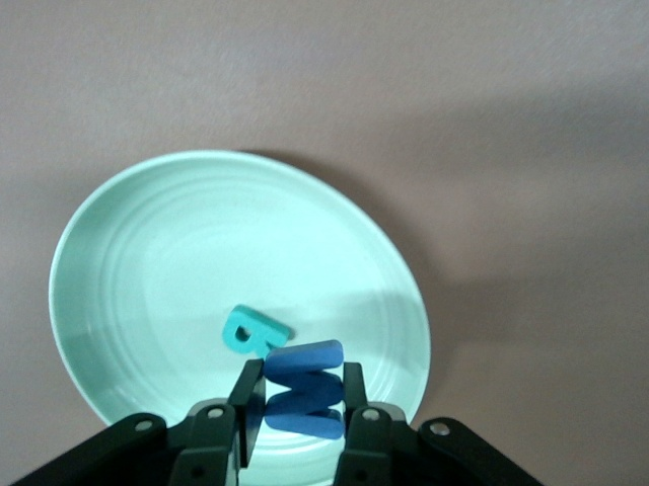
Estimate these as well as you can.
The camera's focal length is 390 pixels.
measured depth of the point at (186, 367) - 23.7 cm.
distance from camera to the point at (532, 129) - 17.2 cm.
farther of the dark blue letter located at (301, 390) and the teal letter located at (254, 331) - The teal letter.
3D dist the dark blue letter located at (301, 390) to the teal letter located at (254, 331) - 6.5 cm.
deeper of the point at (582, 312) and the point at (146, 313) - The point at (146, 313).
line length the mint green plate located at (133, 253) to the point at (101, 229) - 2.1 cm.
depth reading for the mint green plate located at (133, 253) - 21.4 cm.
